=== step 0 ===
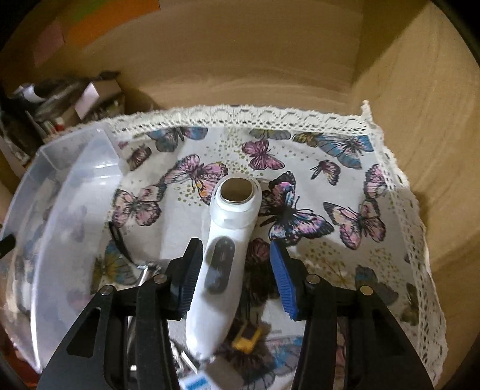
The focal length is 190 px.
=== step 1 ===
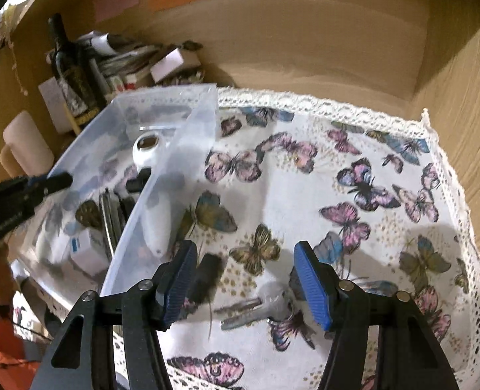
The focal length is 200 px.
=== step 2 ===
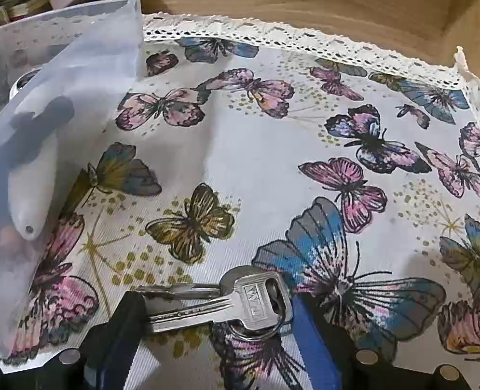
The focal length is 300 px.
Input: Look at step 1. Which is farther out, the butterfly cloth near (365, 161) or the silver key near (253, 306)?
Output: butterfly cloth
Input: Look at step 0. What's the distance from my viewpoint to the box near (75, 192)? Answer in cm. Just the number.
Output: 20.1
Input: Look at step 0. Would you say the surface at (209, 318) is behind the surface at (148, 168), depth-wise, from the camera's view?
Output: no
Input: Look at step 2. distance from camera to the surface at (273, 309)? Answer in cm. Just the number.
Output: 11.2
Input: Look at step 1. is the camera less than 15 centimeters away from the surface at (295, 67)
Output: no
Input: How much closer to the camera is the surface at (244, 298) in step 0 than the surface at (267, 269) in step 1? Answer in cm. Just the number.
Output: 3.0
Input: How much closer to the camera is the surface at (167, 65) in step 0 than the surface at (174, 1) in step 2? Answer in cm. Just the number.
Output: 9.4
